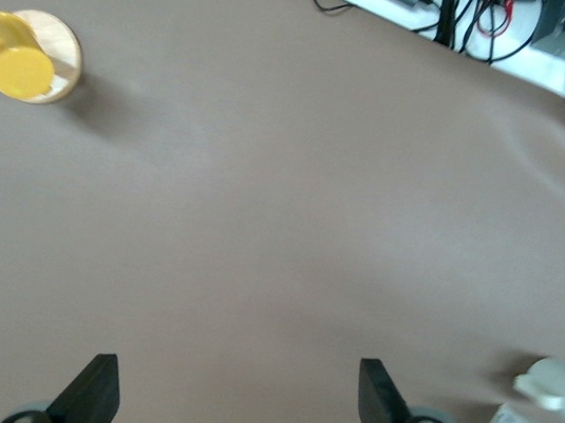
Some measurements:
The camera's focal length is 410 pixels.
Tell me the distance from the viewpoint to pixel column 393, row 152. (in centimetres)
About 63.9 centimetres from the camera.

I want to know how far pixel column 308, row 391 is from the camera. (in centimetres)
Close to 64.3 centimetres.

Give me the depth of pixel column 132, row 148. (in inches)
Around 23.9 inches.

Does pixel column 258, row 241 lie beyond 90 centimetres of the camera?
No.

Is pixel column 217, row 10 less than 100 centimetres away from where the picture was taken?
Yes.

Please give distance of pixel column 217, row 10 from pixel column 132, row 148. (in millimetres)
approx 240 millimetres

